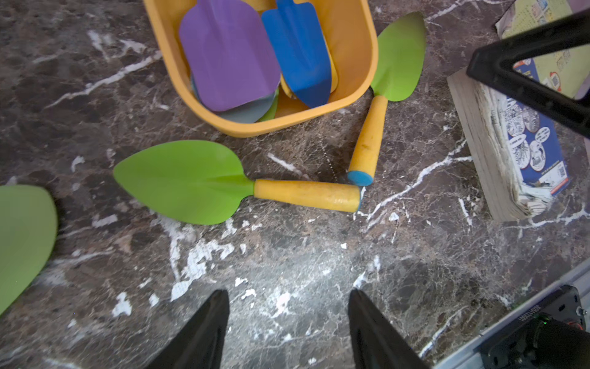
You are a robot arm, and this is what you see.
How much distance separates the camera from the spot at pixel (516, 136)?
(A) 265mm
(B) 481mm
(A) 265mm
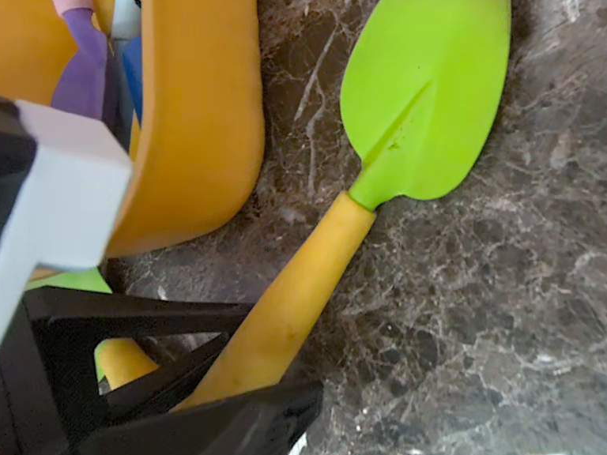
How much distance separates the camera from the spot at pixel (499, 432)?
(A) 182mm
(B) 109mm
(A) 182mm
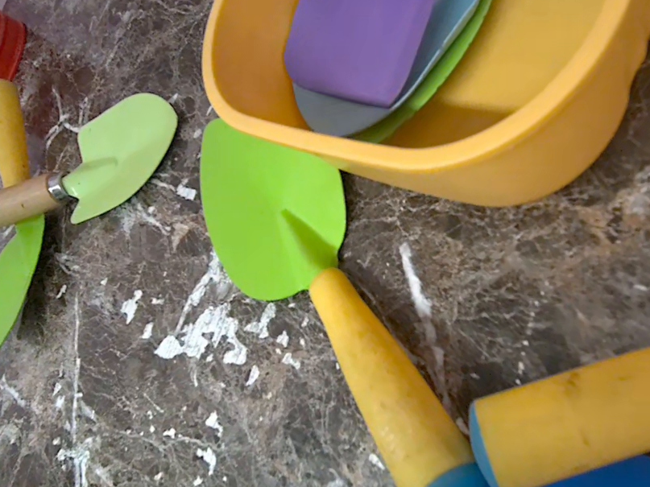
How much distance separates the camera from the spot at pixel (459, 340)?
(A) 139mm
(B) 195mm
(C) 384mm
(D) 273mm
(B) 195mm
